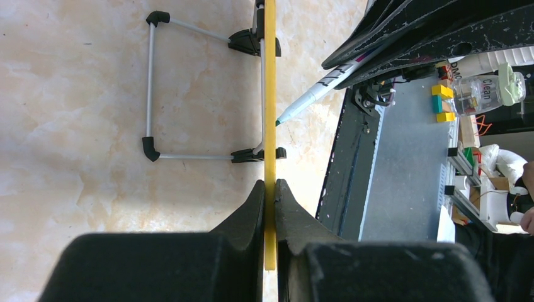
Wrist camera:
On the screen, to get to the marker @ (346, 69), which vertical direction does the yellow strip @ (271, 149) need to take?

up

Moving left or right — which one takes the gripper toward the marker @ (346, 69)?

right

